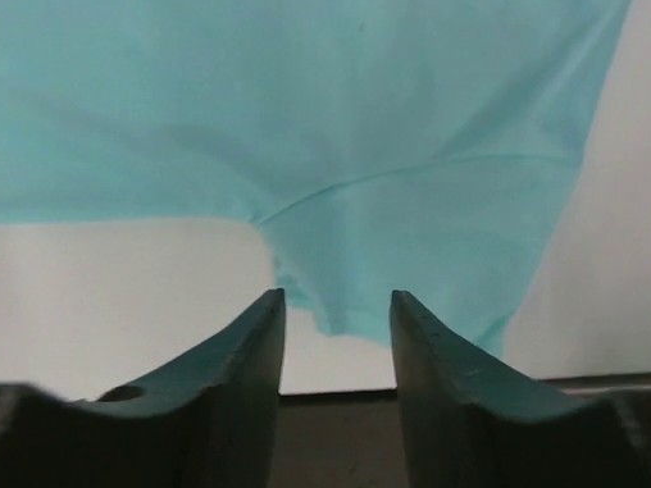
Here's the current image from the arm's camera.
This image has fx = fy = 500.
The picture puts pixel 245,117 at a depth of 28 cm.
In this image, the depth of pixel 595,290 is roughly 28 cm.
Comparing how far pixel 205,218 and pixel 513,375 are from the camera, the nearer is pixel 513,375.
